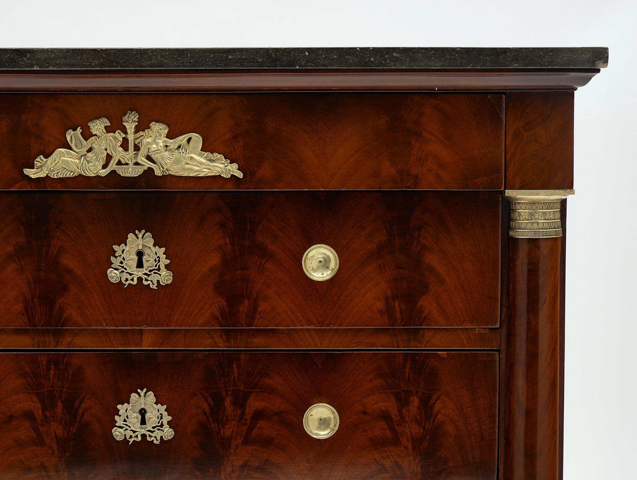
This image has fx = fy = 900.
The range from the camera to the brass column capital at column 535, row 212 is 119 cm.
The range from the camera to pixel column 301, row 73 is 114 cm.
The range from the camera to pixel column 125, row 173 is 119 cm.
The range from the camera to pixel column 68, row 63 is 114 cm.
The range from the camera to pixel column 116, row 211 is 122 cm.
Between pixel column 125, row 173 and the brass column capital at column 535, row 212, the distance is 55 cm.
